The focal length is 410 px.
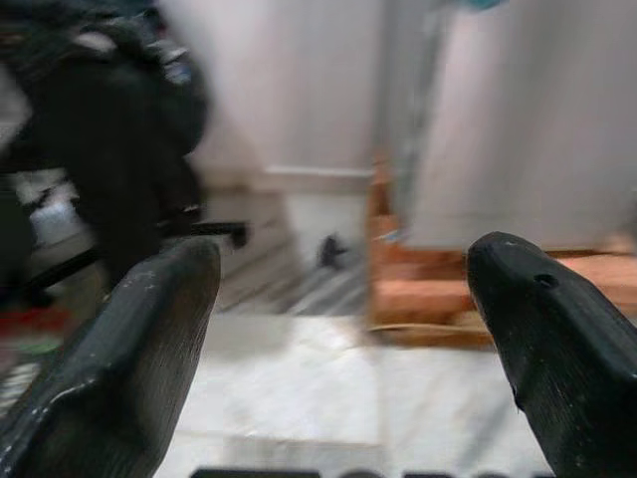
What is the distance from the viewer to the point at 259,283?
1021mm

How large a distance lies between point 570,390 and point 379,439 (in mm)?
785

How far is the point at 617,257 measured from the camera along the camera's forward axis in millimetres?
855

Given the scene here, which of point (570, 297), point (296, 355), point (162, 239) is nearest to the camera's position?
point (570, 297)

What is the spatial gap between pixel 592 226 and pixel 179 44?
98.6 cm

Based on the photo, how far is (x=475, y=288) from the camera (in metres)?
0.101

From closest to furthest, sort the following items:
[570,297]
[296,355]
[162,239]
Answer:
[570,297]
[162,239]
[296,355]

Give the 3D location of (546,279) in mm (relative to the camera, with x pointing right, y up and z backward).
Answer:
(42, -8, -75)

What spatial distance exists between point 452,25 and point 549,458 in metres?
0.575

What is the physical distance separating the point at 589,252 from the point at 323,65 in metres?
0.742

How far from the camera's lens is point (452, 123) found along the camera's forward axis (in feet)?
2.076

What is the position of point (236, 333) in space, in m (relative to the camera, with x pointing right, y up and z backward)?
(-0.195, -0.215, -0.921)

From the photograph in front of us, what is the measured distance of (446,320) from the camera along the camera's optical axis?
0.902 metres

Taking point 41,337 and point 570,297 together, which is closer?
point 570,297

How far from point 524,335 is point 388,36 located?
1.015 m

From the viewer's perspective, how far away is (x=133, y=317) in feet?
0.205

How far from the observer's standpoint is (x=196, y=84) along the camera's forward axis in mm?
829

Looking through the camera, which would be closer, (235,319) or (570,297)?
(570,297)

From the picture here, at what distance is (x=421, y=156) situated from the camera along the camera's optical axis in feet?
2.227

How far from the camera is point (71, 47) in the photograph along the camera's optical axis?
0.535 m

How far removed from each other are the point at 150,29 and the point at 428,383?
941 mm

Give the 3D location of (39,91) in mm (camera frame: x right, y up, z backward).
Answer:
(-372, 194, -531)

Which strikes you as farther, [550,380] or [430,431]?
[430,431]
